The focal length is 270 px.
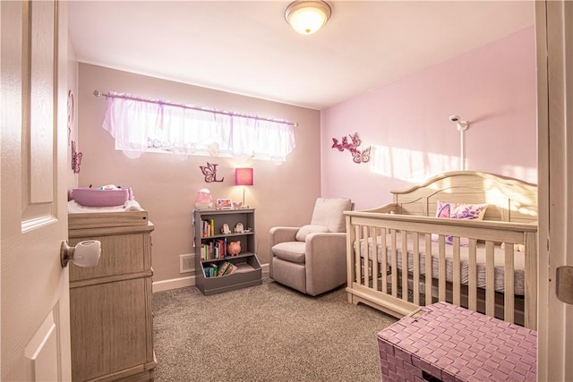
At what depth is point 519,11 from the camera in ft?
6.64

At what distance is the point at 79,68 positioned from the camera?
2.66 meters

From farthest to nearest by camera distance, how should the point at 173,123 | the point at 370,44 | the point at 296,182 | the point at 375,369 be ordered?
1. the point at 296,182
2. the point at 173,123
3. the point at 370,44
4. the point at 375,369

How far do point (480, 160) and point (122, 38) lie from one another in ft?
11.2

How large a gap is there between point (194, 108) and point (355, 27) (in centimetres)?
199

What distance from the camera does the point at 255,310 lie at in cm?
246

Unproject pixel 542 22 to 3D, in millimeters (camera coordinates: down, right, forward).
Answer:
(-293, 446, 469)

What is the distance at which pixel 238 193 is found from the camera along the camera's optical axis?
11.7 feet

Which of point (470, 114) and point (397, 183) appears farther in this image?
point (397, 183)

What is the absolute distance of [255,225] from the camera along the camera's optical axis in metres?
3.67

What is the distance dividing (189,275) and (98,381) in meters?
1.82

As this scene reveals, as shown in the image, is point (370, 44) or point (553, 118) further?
point (370, 44)

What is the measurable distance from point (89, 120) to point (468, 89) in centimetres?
377

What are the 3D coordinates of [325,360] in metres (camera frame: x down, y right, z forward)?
(1.09, 0.25, 1.73)

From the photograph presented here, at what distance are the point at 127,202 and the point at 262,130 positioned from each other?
2228 mm

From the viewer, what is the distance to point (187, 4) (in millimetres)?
1895

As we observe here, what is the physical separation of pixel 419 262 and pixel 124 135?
3.05 m

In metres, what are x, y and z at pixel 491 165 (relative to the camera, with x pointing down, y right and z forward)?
(-0.24, 1.91, 2.51)

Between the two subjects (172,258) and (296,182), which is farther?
(296,182)

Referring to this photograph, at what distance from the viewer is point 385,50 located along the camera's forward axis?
2.56 m

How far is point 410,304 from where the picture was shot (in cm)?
210

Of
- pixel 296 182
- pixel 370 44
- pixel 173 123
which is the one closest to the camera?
pixel 370 44

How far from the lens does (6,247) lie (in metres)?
0.36
